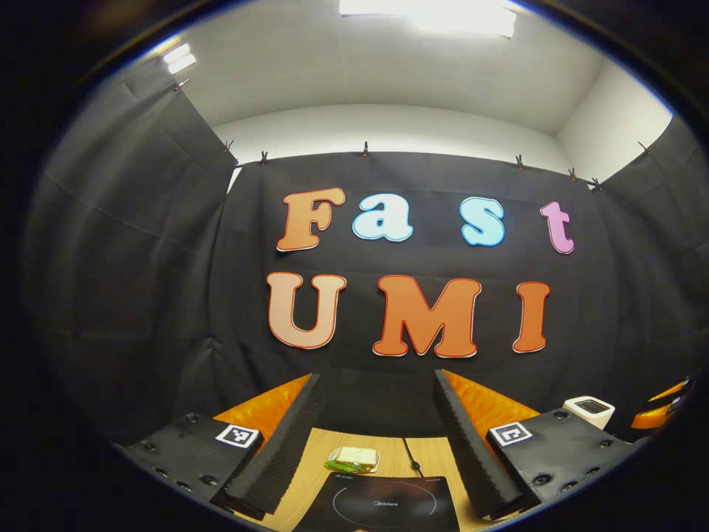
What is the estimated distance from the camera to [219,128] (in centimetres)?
252.2

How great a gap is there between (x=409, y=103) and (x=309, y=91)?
124.5 cm

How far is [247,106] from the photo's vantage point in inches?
87.09

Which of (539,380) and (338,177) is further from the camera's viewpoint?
(338,177)

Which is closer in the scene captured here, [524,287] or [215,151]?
[524,287]

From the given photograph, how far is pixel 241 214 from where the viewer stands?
0.990 meters

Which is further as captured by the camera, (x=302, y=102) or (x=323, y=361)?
(x=302, y=102)

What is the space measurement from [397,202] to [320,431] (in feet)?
3.435

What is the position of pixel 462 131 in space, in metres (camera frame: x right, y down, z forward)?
(1.182, -1.722, 2.035)

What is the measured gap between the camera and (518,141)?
1.891 m

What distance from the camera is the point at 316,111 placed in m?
2.326

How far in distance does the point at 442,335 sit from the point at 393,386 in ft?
0.848

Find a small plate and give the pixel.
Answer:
[374, 468]

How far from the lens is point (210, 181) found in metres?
0.944

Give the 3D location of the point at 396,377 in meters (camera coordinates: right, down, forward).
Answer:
(0.134, 0.426, 0.698)

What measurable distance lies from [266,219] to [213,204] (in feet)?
1.029

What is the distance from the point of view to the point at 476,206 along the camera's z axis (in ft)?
2.644

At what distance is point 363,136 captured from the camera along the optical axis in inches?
86.59
